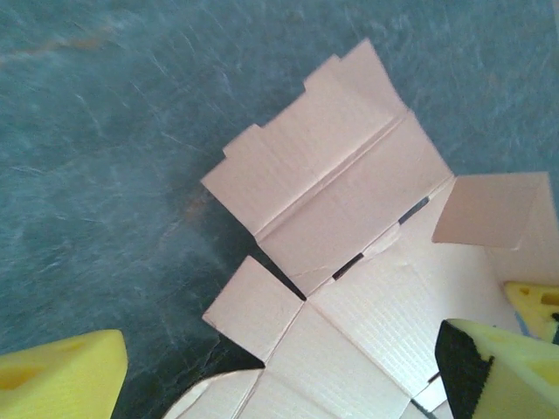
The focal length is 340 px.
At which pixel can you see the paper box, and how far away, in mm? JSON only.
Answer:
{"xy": [349, 201], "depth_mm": 167}

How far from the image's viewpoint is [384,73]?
0.152m

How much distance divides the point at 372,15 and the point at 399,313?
0.236 meters

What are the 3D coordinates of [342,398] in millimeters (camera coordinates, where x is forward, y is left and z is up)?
(211, -42, -116)

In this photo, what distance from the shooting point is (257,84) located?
220 mm

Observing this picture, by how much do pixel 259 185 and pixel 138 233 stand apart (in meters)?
0.071

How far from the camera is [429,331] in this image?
226mm

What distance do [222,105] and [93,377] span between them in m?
0.164

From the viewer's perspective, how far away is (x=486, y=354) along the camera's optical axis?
0.236 feet

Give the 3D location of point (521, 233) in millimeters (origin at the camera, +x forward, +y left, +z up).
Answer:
(136, -99, -9)

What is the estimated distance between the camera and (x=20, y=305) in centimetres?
15.0

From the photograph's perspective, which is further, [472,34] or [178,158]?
[472,34]

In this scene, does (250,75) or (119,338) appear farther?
(250,75)

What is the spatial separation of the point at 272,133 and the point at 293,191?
0.028 m

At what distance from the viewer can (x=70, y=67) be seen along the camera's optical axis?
0.167 meters

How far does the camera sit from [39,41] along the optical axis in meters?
0.161

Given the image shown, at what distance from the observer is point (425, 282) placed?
0.208 metres

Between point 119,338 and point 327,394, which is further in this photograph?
point 327,394
